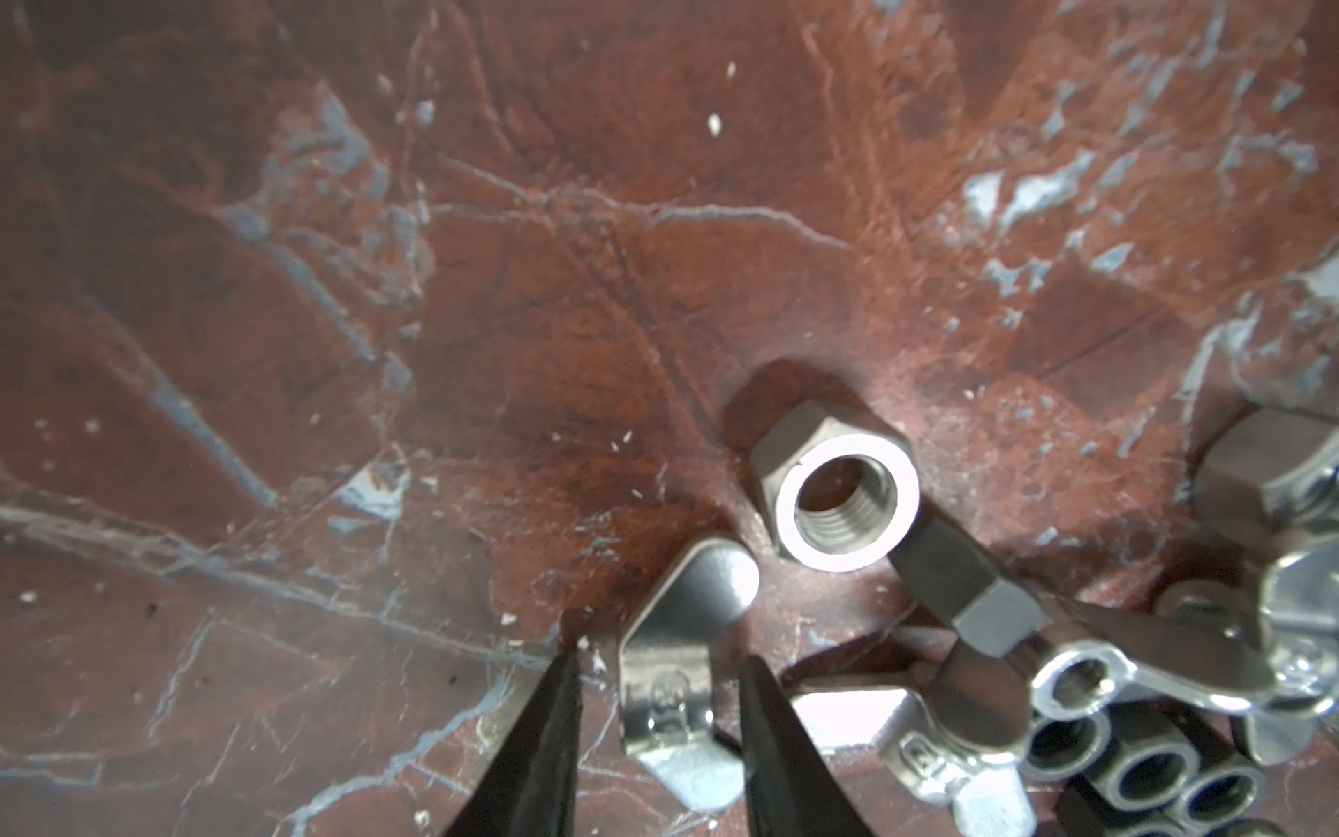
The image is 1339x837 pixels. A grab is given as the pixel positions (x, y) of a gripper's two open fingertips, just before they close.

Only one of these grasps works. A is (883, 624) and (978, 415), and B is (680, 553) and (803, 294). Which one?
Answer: A

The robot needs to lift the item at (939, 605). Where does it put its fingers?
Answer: [[810, 610], [958, 377]]

